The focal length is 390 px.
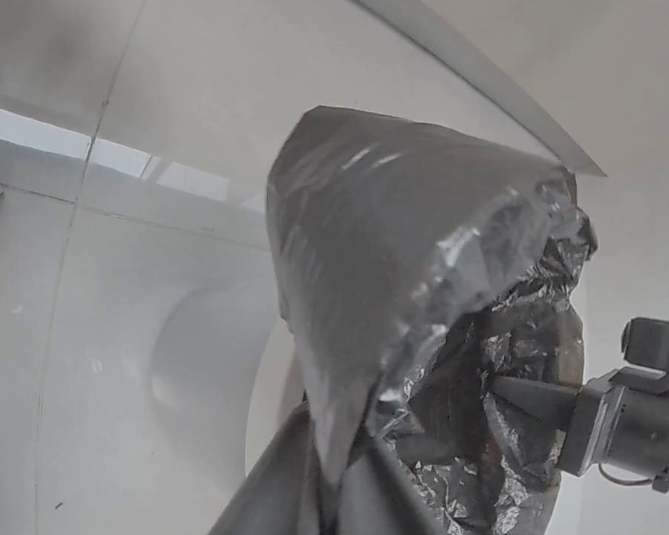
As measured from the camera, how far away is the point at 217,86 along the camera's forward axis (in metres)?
0.409

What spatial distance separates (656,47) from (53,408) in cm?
98.8

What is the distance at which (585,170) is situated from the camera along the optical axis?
3.591ft

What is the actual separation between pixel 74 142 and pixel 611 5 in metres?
0.758

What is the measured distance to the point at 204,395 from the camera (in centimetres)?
37.0

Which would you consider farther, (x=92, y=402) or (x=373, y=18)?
(x=373, y=18)

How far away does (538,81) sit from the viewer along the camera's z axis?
0.658m

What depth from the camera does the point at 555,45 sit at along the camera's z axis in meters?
0.551

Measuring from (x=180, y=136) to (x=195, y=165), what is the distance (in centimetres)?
3.6

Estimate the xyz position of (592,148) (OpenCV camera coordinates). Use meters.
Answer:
(0.688, -0.292, 0.876)

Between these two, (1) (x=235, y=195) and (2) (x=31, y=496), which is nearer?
(2) (x=31, y=496)

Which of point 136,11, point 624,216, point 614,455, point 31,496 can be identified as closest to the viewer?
point 614,455

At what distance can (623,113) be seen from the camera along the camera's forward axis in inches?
27.74

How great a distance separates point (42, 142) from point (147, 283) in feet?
0.555

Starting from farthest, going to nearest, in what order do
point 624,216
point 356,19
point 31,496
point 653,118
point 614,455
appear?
1. point 624,216
2. point 653,118
3. point 356,19
4. point 31,496
5. point 614,455

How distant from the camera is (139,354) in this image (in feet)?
1.106

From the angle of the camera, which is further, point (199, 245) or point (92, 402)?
point (199, 245)

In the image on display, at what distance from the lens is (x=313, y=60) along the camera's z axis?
503mm

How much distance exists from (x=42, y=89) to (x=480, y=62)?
0.739 metres

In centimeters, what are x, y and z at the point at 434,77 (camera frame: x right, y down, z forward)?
(20.1, -36.7, 68.6)

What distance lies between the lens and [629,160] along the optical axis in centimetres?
90.5

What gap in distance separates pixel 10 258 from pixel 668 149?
134.5cm

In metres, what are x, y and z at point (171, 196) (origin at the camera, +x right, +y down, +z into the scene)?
(-0.166, -0.070, 0.370)
